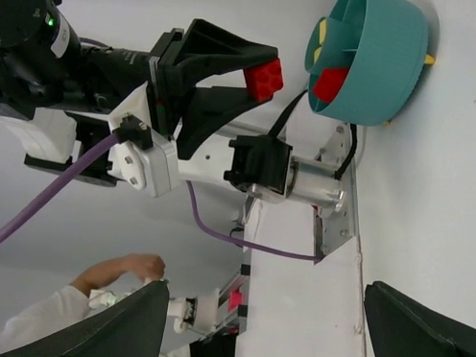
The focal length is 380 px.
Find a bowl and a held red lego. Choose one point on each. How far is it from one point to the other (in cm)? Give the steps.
Bowl: at (386, 70), depth: about 39.8 cm
Held red lego: at (268, 77), depth: about 35.3 cm
Offset in the image plane: about 12.7 cm
Depth offset = 39.8 - 35.3 = 4.5 cm
Straight-line distance = sqrt(offset in the image plane^2 + depth offset^2) = sqrt(12.7^2 + 4.5^2) = 13.5 cm
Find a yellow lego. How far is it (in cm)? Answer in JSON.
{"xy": [322, 33], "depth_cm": 41.8}
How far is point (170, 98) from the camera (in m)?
0.298
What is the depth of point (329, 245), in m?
0.568
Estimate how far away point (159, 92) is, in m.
0.291
